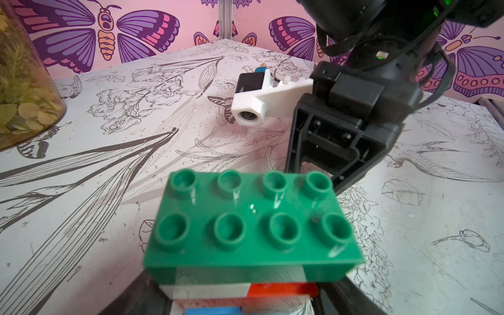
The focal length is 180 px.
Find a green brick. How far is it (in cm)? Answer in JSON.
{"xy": [277, 205], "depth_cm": 6.1}
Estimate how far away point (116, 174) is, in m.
0.184
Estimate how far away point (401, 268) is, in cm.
14.1
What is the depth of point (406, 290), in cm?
13.1
